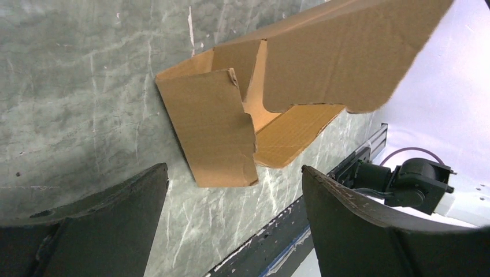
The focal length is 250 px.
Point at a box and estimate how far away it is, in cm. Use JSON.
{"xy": [344, 45], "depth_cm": 10.0}
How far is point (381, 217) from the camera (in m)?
0.073
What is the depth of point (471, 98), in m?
0.573
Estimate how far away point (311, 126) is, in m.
0.246
